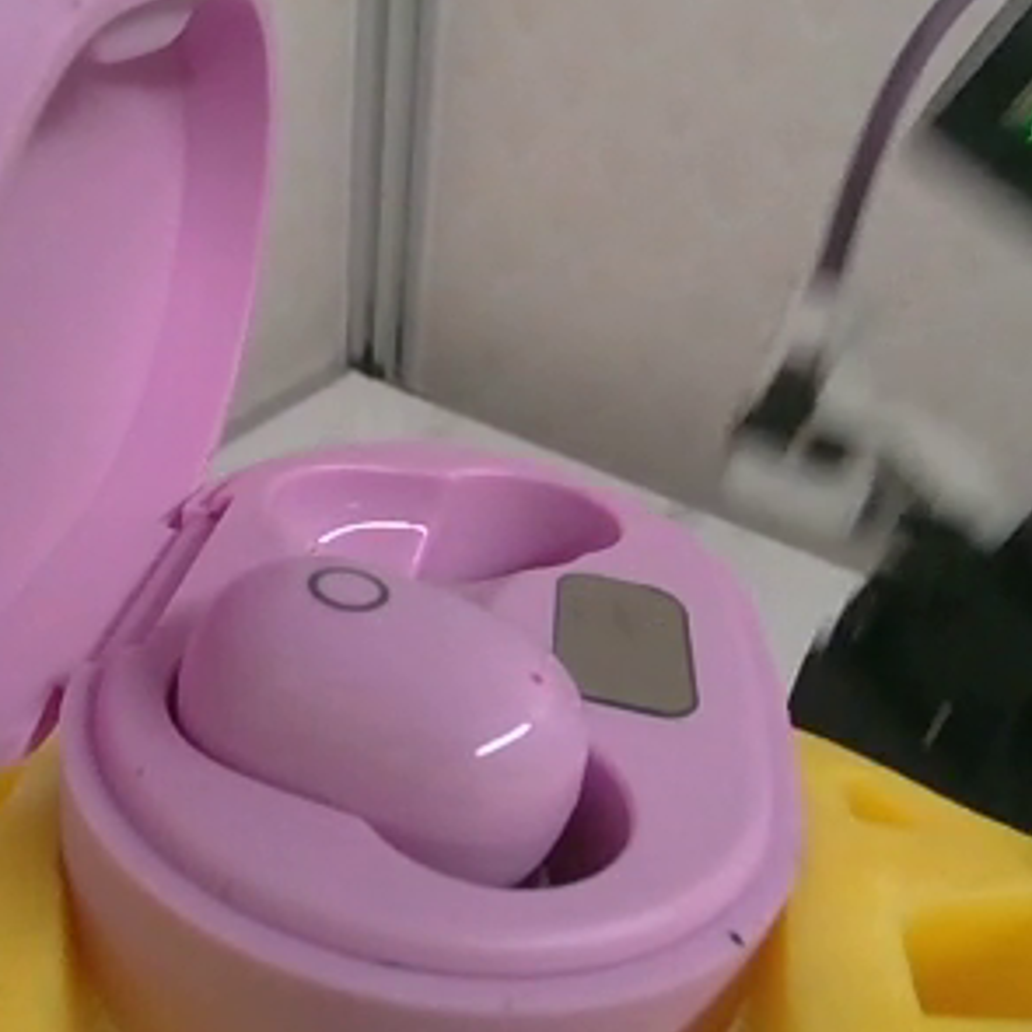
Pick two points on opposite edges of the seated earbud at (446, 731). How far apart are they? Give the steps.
Real span ≈ 2.1 cm
Opposite edges: (210, 611), (575, 797)
Span in the image = √((575 − 210)² + (797 − 611)²) = 410 px
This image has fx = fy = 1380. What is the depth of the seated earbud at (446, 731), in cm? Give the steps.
Depth = focal length × real span / span in the image = 1380 × 2.1 / 410 = 7.1 cm
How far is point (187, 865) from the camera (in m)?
0.064
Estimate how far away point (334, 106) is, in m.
0.820
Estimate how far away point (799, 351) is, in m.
0.326
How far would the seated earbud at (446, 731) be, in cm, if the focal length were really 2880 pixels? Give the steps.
Depth = focal length × real span / span in the image = 2880 × 2.1 / 410 = 14.8 cm
